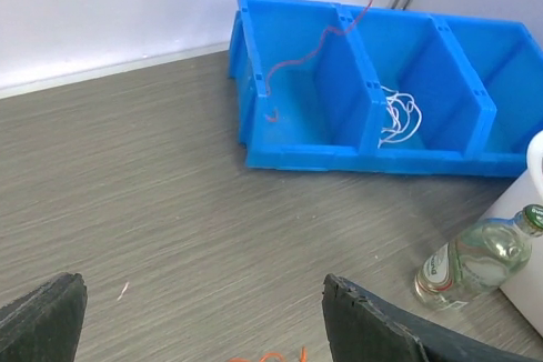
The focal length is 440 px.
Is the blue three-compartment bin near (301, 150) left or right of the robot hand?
Right, as far as I can tell.
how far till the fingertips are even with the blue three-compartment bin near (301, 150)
Roughly 339 millimetres ahead of the tips.
